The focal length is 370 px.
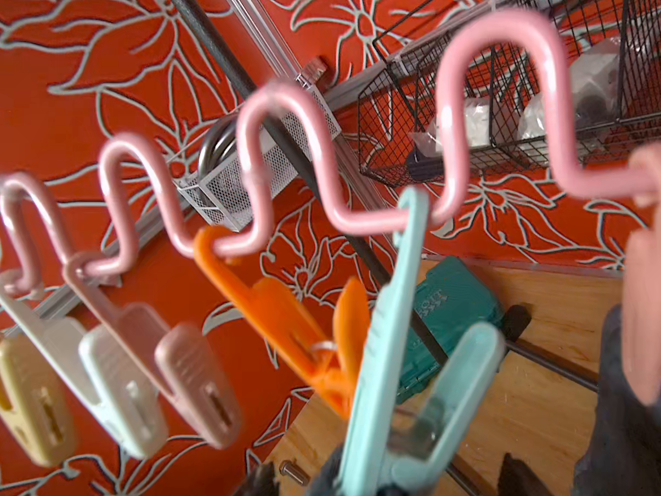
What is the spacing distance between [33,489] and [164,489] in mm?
180

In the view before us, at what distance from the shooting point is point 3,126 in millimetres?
588

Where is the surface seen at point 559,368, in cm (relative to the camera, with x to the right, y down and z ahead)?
(31.3, 15.3, 45.1)

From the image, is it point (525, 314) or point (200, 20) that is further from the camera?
point (525, 314)

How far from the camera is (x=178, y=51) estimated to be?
2.257 ft

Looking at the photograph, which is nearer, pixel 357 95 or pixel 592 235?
pixel 592 235

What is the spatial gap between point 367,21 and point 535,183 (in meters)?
0.345

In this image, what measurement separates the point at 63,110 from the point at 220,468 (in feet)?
2.047

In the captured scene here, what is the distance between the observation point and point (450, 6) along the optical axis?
46.7 cm

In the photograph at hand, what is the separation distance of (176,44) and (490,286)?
67.2 centimetres

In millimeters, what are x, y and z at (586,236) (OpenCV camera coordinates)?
(405, -17, 526)

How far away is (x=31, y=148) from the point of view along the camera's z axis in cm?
60.3

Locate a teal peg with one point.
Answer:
[387, 349]

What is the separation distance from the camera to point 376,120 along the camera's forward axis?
69.5 cm

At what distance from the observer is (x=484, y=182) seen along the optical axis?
61.4 centimetres

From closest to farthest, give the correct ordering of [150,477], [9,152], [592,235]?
[592,235] < [9,152] < [150,477]

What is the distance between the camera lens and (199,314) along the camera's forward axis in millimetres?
715

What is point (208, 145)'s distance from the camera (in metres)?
0.548
